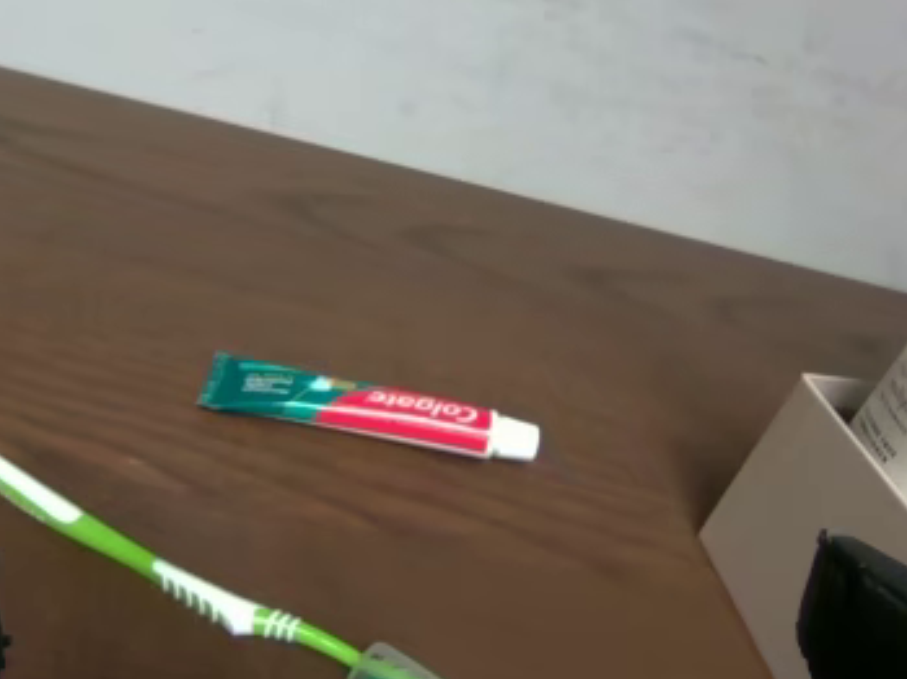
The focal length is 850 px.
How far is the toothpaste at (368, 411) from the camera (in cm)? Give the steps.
Actual span: about 14.6 cm
Edges: (209, 379), (536, 446)
Span in pixels = sqrt((536 - 209)^2 + (446 - 379)^2) = 334 px
Depth = focal length * actual span / span in pixels = 850 * 14.6 / 334 = 37.2 cm
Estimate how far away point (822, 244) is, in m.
0.638
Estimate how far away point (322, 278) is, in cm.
46.8
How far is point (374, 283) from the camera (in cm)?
47.6
